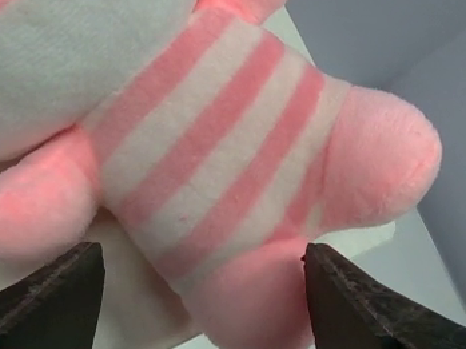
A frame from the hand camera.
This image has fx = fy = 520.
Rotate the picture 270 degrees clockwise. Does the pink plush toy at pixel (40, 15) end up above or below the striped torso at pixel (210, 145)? below
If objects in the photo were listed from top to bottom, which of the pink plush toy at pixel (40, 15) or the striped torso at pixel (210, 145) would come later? the striped torso
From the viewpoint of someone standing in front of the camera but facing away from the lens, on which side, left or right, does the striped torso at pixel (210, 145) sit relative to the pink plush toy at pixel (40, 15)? right
